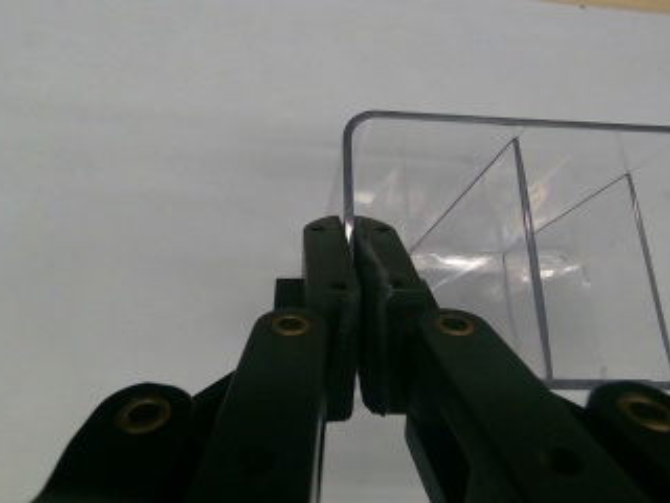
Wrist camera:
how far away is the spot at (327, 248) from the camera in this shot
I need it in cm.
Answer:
9.7
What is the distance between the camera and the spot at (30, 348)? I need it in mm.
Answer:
182
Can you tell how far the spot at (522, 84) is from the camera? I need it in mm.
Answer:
253
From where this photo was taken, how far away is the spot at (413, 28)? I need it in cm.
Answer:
25.6
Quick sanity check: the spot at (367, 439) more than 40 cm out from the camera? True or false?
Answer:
false
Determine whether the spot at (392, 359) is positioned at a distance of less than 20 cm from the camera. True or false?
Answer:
true
